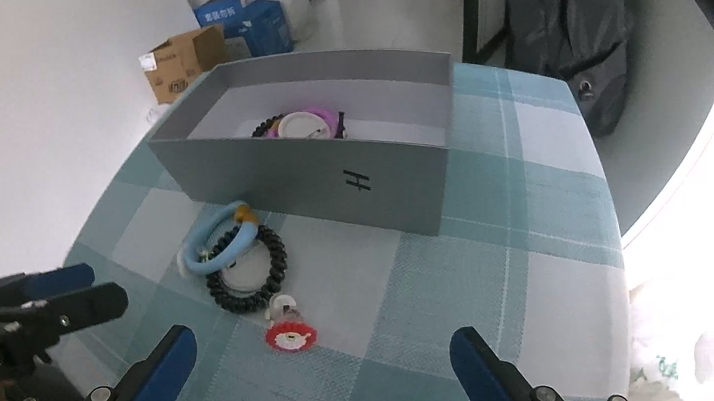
What's the actual width across the red charm? Spell it out.

twenty-three millimetres

Roughly how far is the red charm at (284,336) from the box at (384,177) in the actual scene? Spell it out.

eighty-three millimetres

Quick one: depth of the red charm? Spell it out.

one hundred thirty-two millimetres

